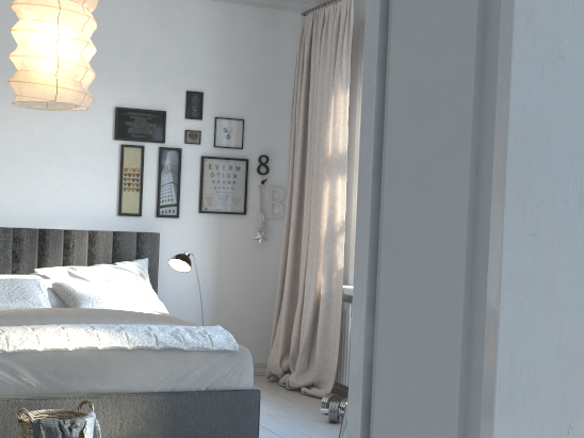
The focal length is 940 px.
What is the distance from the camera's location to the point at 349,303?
6194 millimetres

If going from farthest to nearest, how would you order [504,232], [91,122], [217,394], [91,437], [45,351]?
[91,122] → [217,394] → [45,351] → [91,437] → [504,232]

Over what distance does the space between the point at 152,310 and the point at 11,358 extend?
2.03 metres

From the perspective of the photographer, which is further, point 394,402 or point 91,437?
point 91,437

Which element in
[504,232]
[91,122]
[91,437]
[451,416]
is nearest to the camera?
[504,232]

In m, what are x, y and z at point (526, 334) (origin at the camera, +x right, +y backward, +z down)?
(0.28, -1.12, 0.14)

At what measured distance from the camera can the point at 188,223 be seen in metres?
6.86

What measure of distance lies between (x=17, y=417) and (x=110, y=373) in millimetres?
559

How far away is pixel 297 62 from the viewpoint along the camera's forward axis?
6.85m

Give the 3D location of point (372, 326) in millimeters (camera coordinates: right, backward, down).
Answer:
(121, -1428, 163)

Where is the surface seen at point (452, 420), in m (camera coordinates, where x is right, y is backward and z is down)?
(0.20, -1.19, 0.25)

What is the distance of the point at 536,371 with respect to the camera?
44.2 inches

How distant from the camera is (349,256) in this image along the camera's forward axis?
651cm

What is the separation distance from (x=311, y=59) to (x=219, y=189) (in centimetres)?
116

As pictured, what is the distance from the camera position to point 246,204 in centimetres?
702

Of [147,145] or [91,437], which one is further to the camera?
[147,145]

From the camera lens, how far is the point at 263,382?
679cm

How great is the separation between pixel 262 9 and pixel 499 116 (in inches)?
241

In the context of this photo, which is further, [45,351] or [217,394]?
[217,394]

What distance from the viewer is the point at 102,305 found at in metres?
5.77

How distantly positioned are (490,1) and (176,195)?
18.8ft

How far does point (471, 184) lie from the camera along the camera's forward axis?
118cm

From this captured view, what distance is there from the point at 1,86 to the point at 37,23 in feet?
9.53
